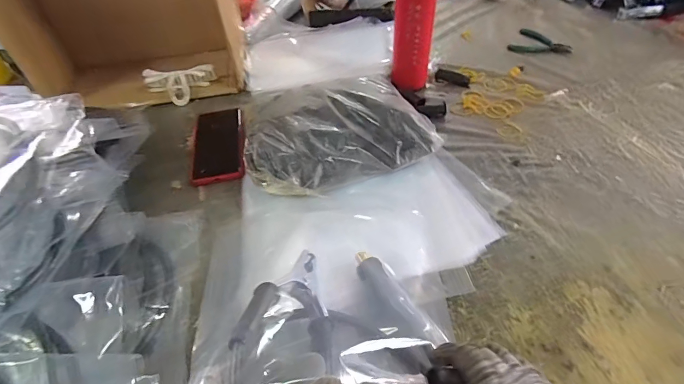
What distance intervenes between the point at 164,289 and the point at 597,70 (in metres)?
0.805

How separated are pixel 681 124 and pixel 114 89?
1.002 m

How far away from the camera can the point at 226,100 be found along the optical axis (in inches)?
27.81

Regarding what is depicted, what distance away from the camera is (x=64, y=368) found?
33.4cm

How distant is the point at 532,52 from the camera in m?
0.761

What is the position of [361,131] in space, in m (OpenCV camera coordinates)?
(0.027, -0.084, 0.526)

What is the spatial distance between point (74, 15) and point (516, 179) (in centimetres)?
85.0

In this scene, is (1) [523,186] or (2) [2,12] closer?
(1) [523,186]

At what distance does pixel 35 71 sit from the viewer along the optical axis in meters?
0.640

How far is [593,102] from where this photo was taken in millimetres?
643

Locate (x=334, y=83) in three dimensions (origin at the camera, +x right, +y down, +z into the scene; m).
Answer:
(-0.012, -0.168, 0.590)

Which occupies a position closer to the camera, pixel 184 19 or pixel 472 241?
pixel 472 241

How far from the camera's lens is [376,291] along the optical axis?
413 mm

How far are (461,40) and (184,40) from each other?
1.922 ft

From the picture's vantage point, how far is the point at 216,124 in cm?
66.1

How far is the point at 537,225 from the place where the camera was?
0.471 meters

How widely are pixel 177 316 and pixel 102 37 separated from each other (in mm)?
663

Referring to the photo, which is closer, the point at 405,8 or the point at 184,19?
the point at 405,8

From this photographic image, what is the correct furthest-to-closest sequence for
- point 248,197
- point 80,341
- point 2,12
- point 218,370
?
point 2,12 > point 248,197 > point 80,341 > point 218,370

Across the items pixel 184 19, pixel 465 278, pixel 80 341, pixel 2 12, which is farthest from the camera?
pixel 184 19

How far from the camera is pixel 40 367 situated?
0.324 metres

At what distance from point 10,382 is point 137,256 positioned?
0.174m

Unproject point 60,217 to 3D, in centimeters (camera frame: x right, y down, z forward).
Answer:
(-30.3, 2.8, 41.0)
